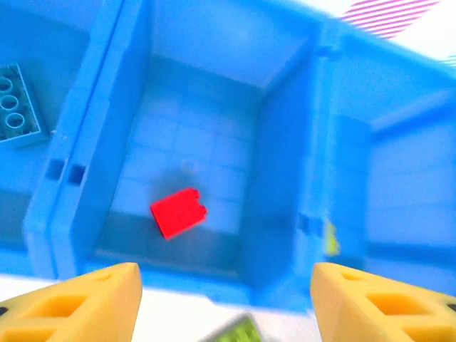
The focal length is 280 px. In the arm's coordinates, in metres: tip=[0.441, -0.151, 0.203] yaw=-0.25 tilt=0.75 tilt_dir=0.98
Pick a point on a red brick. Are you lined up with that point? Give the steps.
Red brick: pixel (178, 211)
Where the gripper would land if lowered straight down: (166, 254)
Error right in the image: about 0.005 m
Error up in the image: about 0.037 m
Image right, in the arm's axes = (cos(yaw), sin(yaw)) = (cos(-0.25), sin(-0.25)) = (0.969, -0.247)
Image up, in the arm's axes = (-sin(yaw), cos(yaw)) = (0.247, 0.969)
Move = error right * image right + error up * image up = 0.005 * (0.969, -0.247) + 0.037 * (0.247, 0.969) = (0.014, 0.035) m
Target = tip + move = (0.441, -0.151) + (0.014, 0.035) = (0.455, -0.116) m
Distance to move = sqrt(0.014^2 + 0.035^2) = 0.038 m
Lined up (within 0.02 m)? 0.038 >= 0.02, so no
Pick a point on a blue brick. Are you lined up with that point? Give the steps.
Blue brick: pixel (16, 105)
Where the gripper would land if lowered straight down: (166, 254)
Error right in the image: about -0.135 m
Error up in the image: about 0.124 m
Image right, in the arm's axes = (cos(yaw), sin(yaw)) = (cos(-0.25), sin(-0.25)) = (0.969, -0.247)
Image up, in the arm's axes = (-sin(yaw), cos(yaw)) = (0.247, 0.969)
Move = error right * image right + error up * image up = -0.135 * (0.969, -0.247) + 0.124 * (0.247, 0.969) = (-0.100, 0.154) m
Target = tip + move = (0.441, -0.151) + (-0.100, 0.154) = (0.341, 0.003) m
Distance to move = sqrt((-0.100)^2 + 0.154^2) = 0.184 m
Lined up (within 0.02 m)? 0.184 >= 0.02, so no
